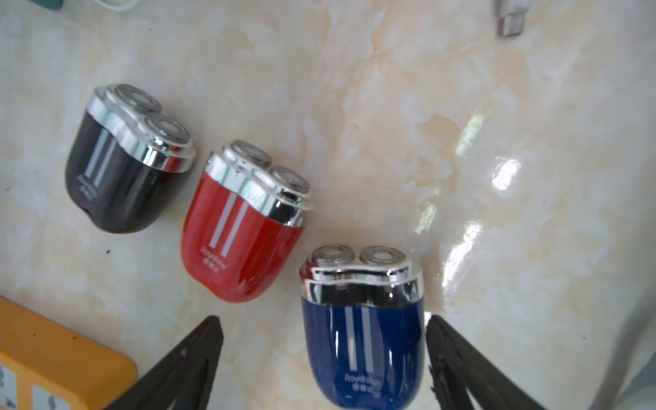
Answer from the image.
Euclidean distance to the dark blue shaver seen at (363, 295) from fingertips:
0.021 m.
